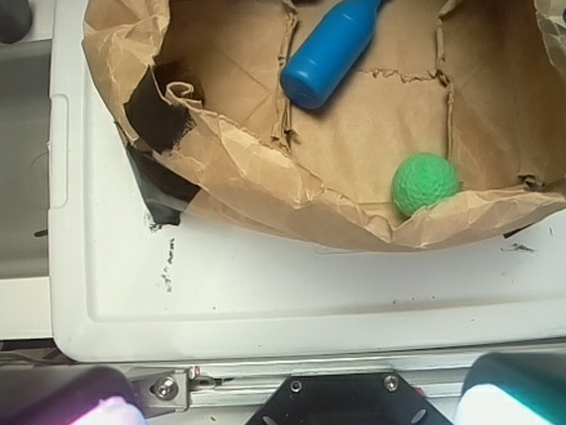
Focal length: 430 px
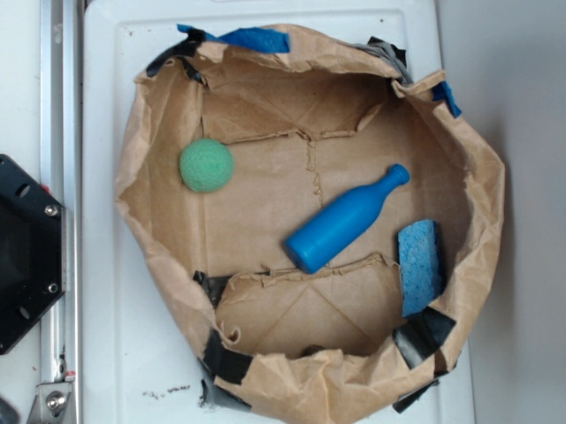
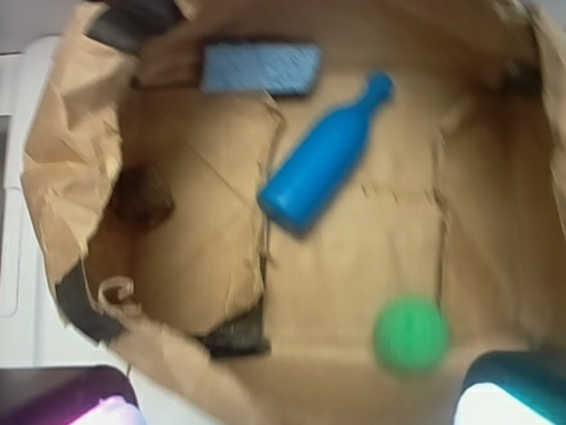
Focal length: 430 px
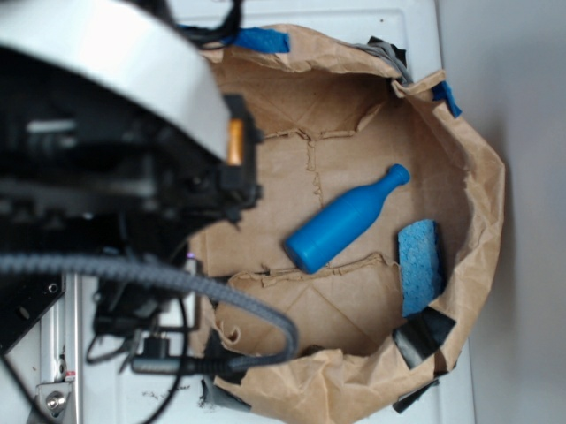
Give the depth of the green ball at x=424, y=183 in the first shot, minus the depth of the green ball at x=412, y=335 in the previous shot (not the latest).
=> 3.4 centimetres.
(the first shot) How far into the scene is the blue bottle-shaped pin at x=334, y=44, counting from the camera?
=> 27.7 centimetres.
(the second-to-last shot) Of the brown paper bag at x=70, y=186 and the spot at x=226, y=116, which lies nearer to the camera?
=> The brown paper bag at x=70, y=186.
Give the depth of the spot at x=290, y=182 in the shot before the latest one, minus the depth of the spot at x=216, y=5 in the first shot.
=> -7.7 centimetres.
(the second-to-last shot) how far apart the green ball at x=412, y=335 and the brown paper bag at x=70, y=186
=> 17.5 centimetres.
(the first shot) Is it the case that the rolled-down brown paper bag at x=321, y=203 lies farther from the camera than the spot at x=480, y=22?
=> No.
